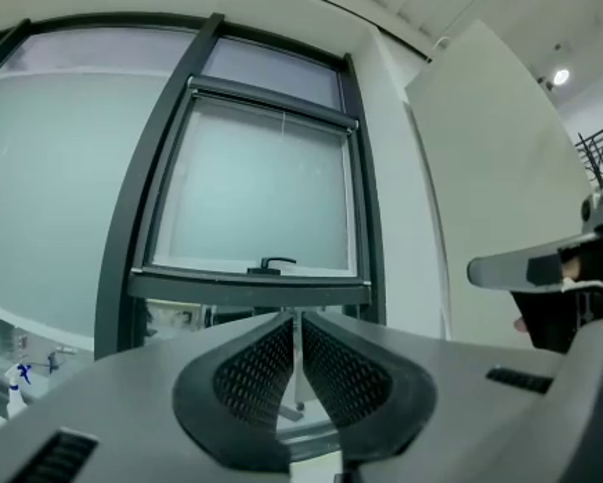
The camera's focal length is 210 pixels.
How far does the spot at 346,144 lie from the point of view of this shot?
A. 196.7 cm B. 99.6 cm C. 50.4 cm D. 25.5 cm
B
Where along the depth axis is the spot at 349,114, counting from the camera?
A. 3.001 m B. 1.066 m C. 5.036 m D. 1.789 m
B
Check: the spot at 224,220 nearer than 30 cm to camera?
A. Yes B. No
B
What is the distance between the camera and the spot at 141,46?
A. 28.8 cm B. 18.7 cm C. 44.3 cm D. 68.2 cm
D
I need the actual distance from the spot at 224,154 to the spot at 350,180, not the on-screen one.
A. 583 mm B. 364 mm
A
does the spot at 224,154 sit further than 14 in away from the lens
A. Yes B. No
A
